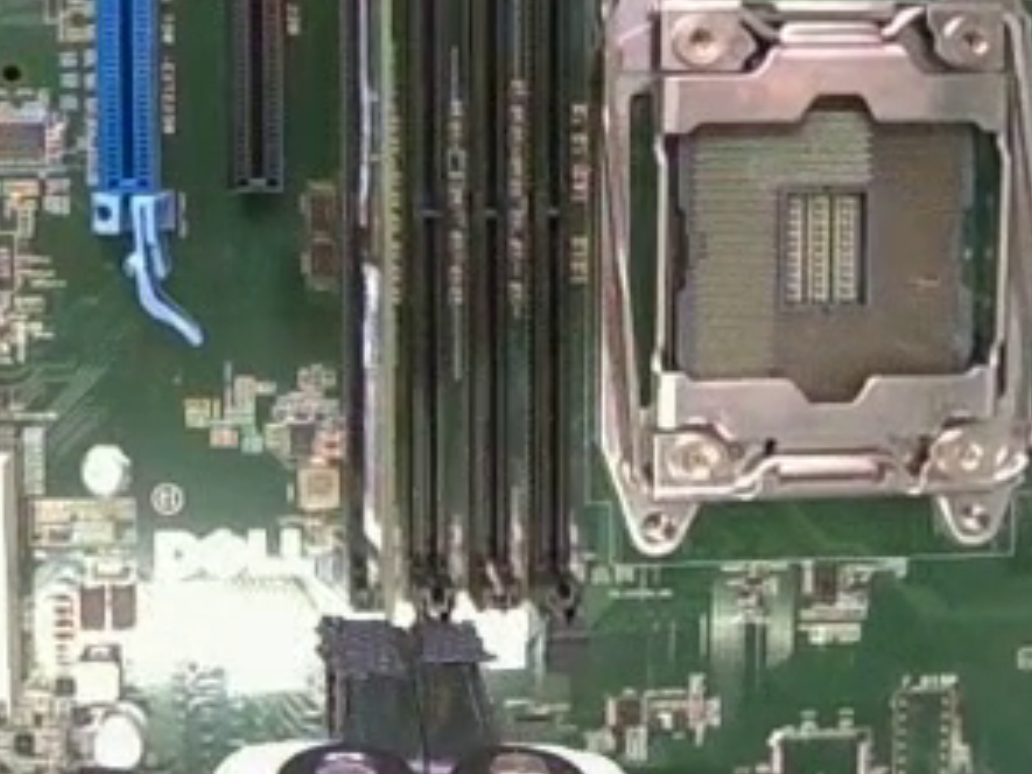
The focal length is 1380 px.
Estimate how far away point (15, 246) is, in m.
0.23
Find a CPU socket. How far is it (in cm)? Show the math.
Pixel: (827, 204)
Endpoints: (829, 1), (839, 495)
Apparent size = √((839 - 829)² + (495 - 1)²) = 494 px
Physical size ≈ 8.4 cm
Depth = focal length · physical size / apparent size = 1380 · 8.4 / 494 = 23.5 cm
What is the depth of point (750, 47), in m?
0.23
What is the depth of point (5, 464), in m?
0.23
